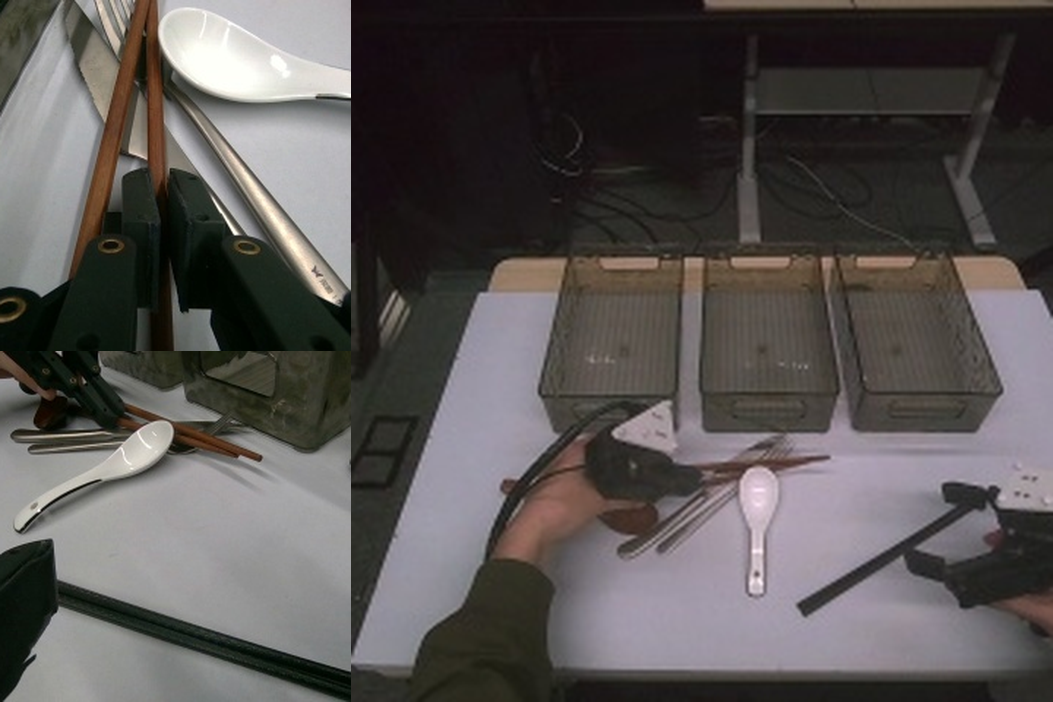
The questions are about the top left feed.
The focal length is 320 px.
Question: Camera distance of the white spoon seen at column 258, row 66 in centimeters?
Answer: 13.8

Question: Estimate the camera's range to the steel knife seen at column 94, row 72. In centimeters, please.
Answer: 13.5

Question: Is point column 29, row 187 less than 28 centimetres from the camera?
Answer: Yes

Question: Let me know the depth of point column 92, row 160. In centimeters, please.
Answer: 12.2

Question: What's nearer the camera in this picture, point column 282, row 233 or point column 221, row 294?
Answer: point column 221, row 294

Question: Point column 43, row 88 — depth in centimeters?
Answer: 13.5

